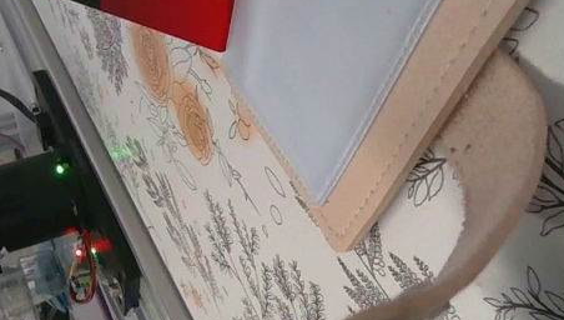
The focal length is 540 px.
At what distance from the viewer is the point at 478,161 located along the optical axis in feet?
0.297

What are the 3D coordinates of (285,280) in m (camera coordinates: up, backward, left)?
(-0.039, -0.170, -0.001)

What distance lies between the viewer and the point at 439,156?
0.329ft

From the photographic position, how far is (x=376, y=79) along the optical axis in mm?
104

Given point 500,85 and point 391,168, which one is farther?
point 391,168

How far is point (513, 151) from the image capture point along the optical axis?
0.083 meters

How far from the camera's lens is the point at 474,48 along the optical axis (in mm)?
84

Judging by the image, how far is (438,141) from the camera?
3.88 inches

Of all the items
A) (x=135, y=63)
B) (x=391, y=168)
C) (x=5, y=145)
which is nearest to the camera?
(x=391, y=168)

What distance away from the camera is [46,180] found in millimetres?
366

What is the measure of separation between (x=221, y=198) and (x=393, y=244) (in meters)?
0.090

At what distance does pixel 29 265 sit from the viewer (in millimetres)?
708

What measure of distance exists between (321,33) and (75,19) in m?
0.241

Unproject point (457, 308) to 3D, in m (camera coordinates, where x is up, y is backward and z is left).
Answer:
(-0.030, -0.106, -0.035)

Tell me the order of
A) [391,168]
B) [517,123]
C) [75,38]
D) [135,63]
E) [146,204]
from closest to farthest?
[517,123]
[391,168]
[135,63]
[146,204]
[75,38]

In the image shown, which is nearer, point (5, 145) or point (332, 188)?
point (332, 188)

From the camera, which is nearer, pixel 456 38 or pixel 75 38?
pixel 456 38

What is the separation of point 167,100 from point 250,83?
3.11 inches

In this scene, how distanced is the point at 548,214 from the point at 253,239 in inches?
4.40

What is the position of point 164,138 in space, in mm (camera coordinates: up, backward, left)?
(9, -233, 51)

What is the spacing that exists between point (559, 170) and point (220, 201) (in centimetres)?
13.3

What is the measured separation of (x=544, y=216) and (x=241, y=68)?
87 millimetres

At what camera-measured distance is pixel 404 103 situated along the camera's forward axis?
0.099m
